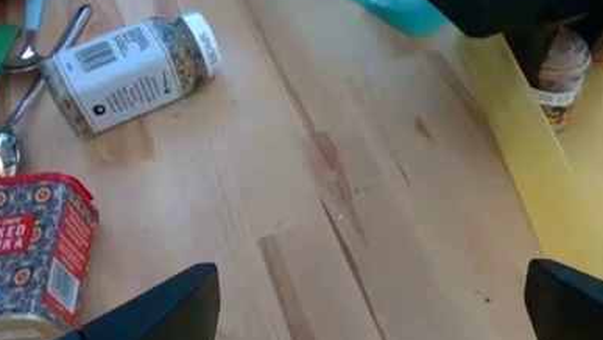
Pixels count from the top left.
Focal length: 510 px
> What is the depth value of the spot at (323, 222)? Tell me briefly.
The range from the camera to the spot at (323, 222) is 30.0 centimeters.
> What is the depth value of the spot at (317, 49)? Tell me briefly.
The range from the camera to the spot at (317, 49) is 39.3 centimeters.
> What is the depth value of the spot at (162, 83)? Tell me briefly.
The range from the camera to the spot at (162, 83) is 34.5 centimeters.
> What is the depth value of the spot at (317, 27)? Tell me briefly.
The range from the camera to the spot at (317, 27) is 41.0 centimeters.
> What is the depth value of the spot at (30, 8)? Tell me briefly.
The range from the camera to the spot at (30, 8) is 42.5 centimeters.
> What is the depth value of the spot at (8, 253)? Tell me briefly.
The range from the camera to the spot at (8, 253) is 24.8 centimeters.
